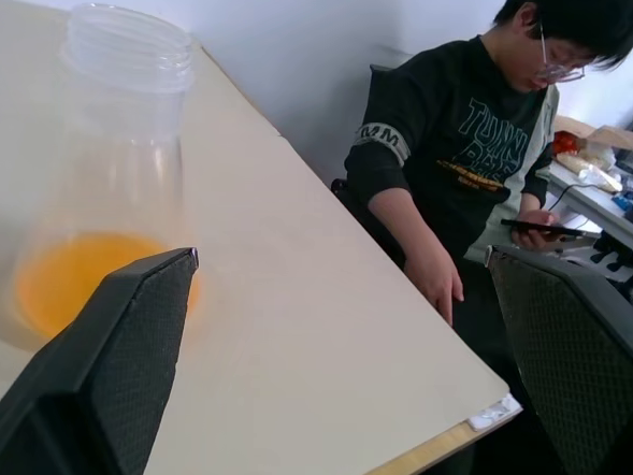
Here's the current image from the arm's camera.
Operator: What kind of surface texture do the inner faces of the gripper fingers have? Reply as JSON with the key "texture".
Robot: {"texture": "fine grid"}
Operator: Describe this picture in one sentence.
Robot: Between two black gripper fingers, an open see-through bottle holding some orange liquid stands on a pale tabletop, while a person in glasses sits beside the table looking down at a phone-like device.
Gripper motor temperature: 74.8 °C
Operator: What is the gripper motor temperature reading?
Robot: 74.8 °C
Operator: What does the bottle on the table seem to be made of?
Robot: Clear plastic
Operator: What's the depth to pixel (449, 331), in cm?
Robot: 35.0 centimeters
